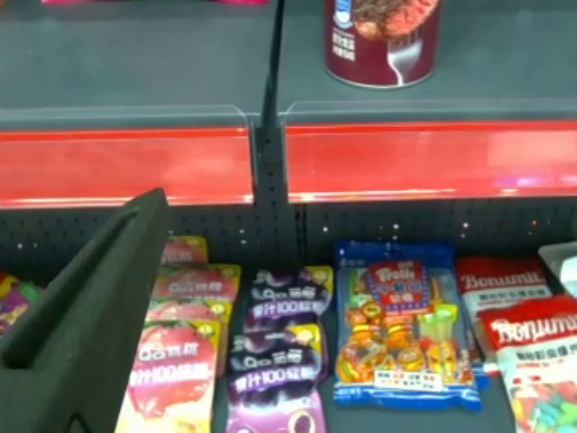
From where the picture was taken, the surface at (221, 337) is about 61.7 centimetres away.
The camera sees the surface at (205, 222) at a depth of 69.7 centimetres.
In this image, the depth of the surface at (205, 79) is roughly 29.8 centimetres.
From where the picture was taken, the surface at (175, 113) is about 26.4 centimetres away.
Measured from the camera, the farther of the surface at (226, 5) and the surface at (377, 311) is the surface at (377, 311).
From where the picture was taken, the surface at (125, 267) is about 10.1 centimetres away.
The straight-line distance between the surface at (221, 337) and the surface at (205, 222) is 16.1 centimetres.
